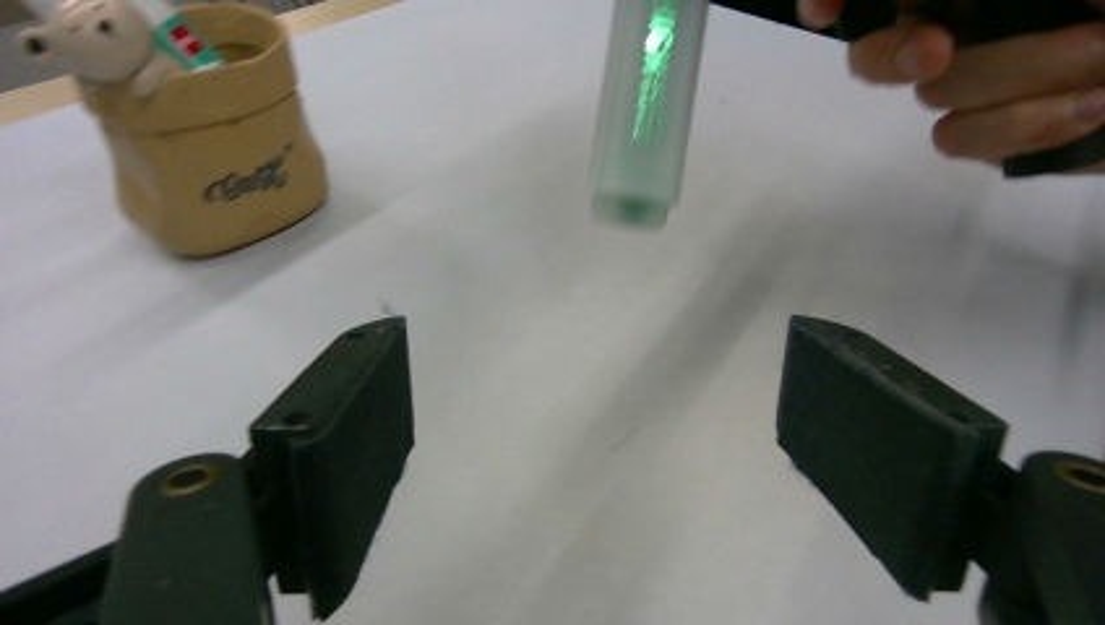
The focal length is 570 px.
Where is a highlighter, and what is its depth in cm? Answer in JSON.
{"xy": [658, 32], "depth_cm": 14.7}
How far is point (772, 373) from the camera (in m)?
0.217
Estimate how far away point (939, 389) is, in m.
0.075
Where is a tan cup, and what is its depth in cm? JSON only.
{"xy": [220, 170], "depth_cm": 22.0}
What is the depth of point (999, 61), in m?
0.182
